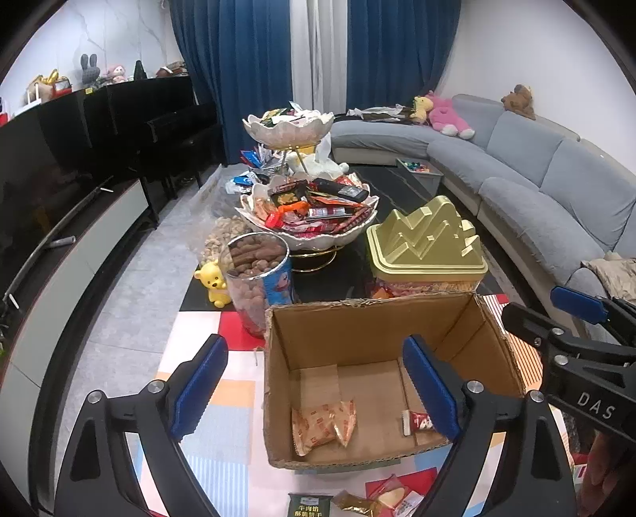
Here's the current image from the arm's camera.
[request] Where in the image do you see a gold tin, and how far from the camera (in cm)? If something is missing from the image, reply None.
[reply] column 425, row 247, 32.9 centimeters
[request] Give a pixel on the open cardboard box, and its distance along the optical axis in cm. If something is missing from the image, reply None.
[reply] column 370, row 318, 24.8 centimeters
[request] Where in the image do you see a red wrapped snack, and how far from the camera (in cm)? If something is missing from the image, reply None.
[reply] column 415, row 422, 24.4 centimeters
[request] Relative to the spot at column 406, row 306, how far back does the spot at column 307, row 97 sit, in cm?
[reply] 169.2
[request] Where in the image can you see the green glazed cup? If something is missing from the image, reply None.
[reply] None
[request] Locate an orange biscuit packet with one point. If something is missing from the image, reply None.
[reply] column 322, row 426
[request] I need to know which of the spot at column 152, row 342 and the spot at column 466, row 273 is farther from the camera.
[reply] spot at column 152, row 342
